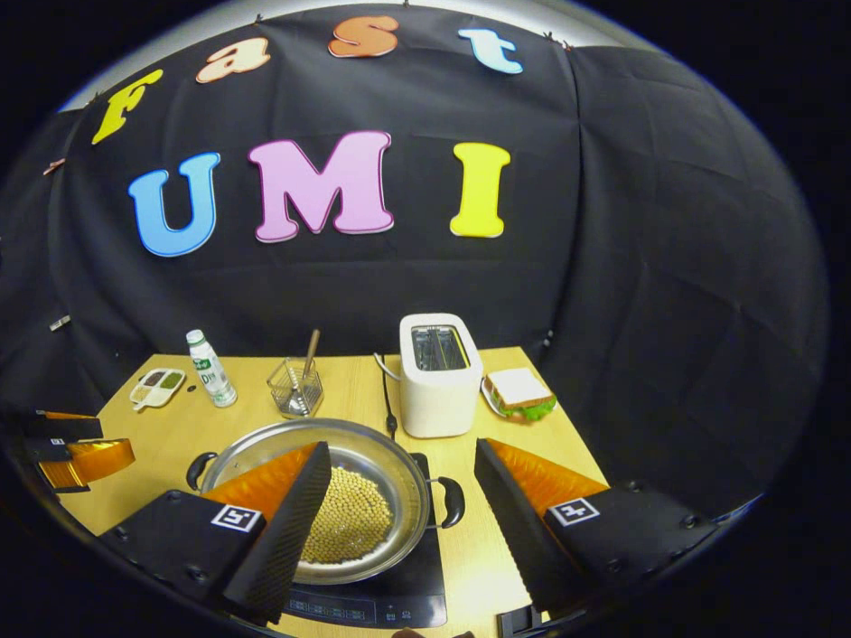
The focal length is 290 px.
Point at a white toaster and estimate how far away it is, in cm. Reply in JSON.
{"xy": [439, 351], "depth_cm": 49.0}
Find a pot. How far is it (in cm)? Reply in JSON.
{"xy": [367, 454], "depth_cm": 36.0}
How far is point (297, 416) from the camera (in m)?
0.535
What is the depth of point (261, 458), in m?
0.338
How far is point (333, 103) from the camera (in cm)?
55.5
